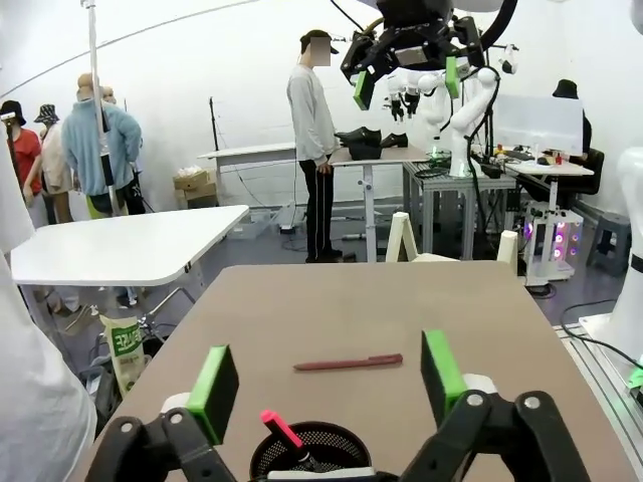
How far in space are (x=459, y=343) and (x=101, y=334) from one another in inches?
96.50

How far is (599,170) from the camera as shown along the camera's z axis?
2.41 m

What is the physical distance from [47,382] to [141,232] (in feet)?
2.50

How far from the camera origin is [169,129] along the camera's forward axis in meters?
3.96

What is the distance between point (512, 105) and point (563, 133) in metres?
0.41

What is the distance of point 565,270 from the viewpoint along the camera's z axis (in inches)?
92.72

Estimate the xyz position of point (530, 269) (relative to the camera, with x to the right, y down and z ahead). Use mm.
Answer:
(1442, 151, 2235)

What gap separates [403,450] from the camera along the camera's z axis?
0.33 metres

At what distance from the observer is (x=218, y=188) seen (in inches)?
157.41

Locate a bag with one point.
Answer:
(125, 346)

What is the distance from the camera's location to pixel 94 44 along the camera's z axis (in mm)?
1358

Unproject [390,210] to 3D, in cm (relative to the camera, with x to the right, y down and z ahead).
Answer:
(74.2, -40.8, 391.6)

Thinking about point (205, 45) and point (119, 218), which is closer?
point (119, 218)

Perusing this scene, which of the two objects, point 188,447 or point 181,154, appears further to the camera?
point 181,154

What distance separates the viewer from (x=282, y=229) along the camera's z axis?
12.478 ft

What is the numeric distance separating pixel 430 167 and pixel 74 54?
476.6 cm

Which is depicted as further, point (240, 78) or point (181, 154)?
point (181, 154)

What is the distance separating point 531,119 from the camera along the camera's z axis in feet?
6.87
